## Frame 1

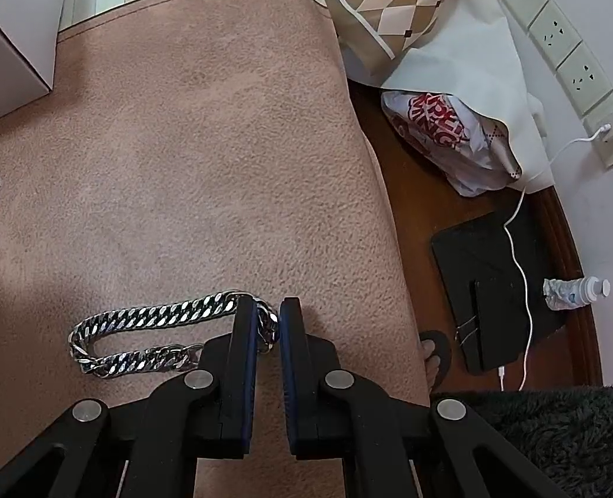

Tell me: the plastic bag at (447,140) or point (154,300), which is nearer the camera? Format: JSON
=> {"result": "point (154,300)"}
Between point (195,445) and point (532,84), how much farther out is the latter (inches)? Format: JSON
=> {"result_in": 17.3}
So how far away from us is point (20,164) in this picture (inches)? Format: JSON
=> {"result_in": 5.5}
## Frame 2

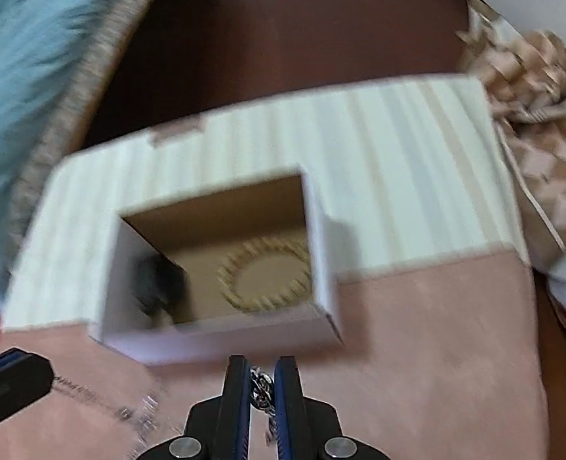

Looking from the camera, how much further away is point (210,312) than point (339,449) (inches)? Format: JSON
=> {"result_in": 10.6}
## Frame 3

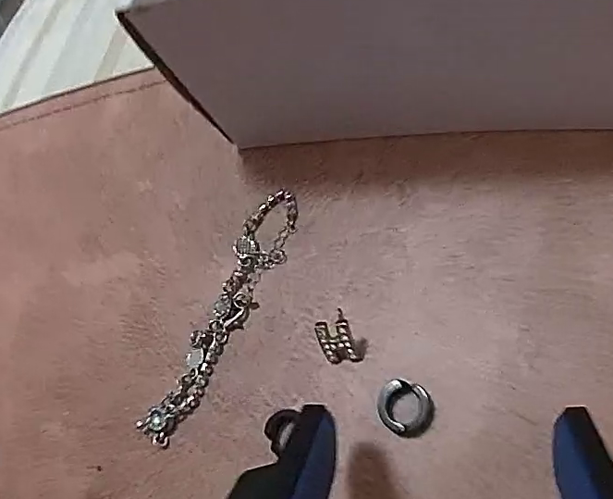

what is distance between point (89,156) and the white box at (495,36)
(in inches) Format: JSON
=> {"result_in": 6.8}
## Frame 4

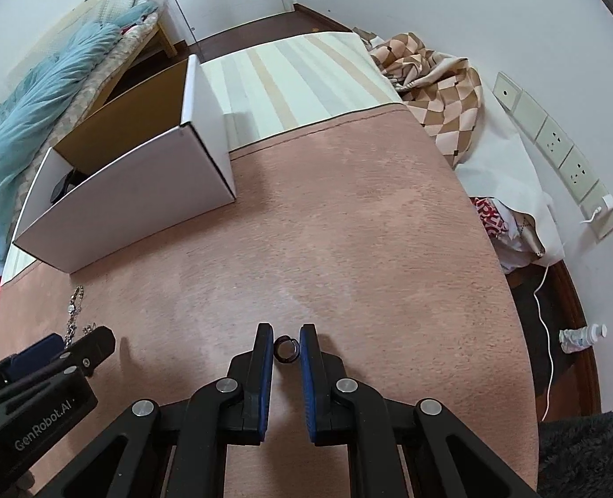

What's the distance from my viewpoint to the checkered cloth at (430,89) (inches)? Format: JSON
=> {"result_in": 21.5}
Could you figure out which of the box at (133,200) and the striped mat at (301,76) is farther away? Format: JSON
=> {"result": "striped mat"}
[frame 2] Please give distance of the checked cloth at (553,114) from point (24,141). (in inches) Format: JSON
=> {"result_in": 36.4}
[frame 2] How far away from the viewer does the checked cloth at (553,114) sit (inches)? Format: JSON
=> {"result_in": 23.7}
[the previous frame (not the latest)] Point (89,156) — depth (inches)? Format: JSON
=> {"result_in": 9.0}
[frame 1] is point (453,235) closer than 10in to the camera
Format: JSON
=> {"result": false}
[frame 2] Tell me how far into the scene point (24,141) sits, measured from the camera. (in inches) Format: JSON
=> {"result_in": 22.2}
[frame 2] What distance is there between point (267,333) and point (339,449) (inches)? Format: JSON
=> {"result_in": 8.0}
